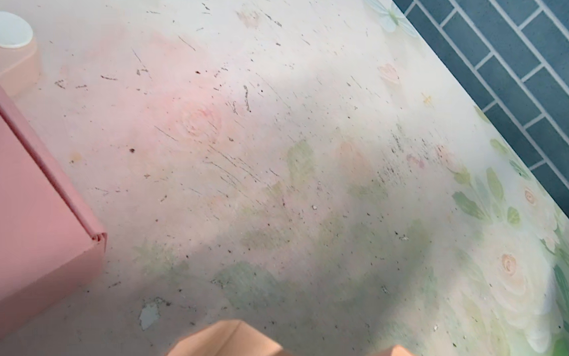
Which is nearer to the camera, would you say: the point at 22,4 or the point at 54,308?
Answer:
Should be the point at 54,308.
camera distance: the point at 448,65 less than the point at 321,178?
Answer:
Nope
I'm trying to figure out if the point at 383,9 or the point at 364,351 is closer to the camera. Which?
Answer:
The point at 364,351 is in front.
What's the camera depth reading for the point at 312,337? [centimeters]
Answer:
Somewhere near 23.6cm.
Measure the point at 321,178 to the point at 22,4, straight line. [centimeters]
Answer:
Straight line: 25.7cm.
